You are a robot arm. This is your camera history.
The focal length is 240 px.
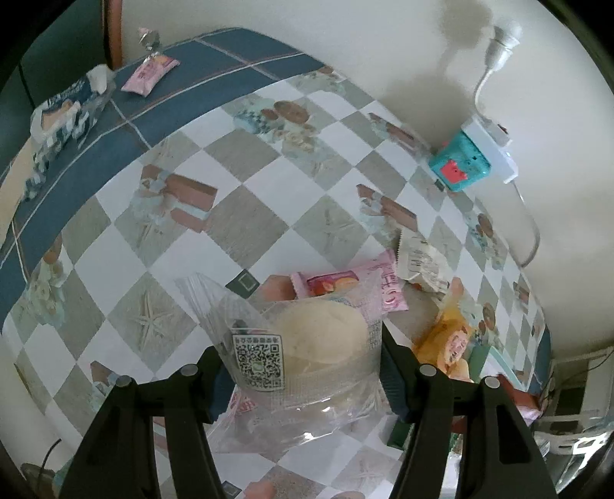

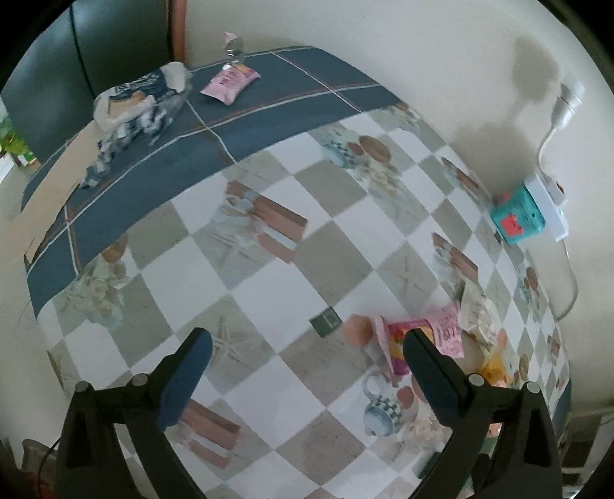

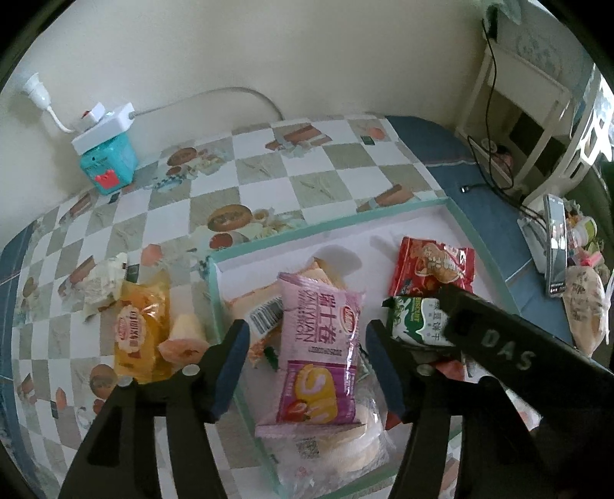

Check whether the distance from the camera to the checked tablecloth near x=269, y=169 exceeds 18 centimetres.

Yes.

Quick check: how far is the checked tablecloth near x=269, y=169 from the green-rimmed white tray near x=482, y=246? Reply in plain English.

Just about 29.5 centimetres.

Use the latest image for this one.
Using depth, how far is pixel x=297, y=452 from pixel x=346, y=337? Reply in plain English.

Roughly 8.2 centimetres.

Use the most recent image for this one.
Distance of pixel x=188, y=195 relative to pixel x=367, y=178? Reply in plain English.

Best guess: 24.3 centimetres.

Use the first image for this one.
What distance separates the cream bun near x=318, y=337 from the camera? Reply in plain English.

About 9.0 centimetres from the camera.

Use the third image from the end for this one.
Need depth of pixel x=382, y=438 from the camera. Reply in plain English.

Around 19.4 centimetres.

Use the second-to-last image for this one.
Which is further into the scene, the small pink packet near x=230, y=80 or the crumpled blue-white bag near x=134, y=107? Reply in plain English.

The farther one is the small pink packet.

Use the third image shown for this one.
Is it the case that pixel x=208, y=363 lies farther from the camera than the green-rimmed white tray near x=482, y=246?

No.

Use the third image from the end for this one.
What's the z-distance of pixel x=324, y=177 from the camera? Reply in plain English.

That's 25.7 centimetres.

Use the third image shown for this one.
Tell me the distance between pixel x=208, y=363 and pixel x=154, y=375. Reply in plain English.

About 13.3 centimetres apart.

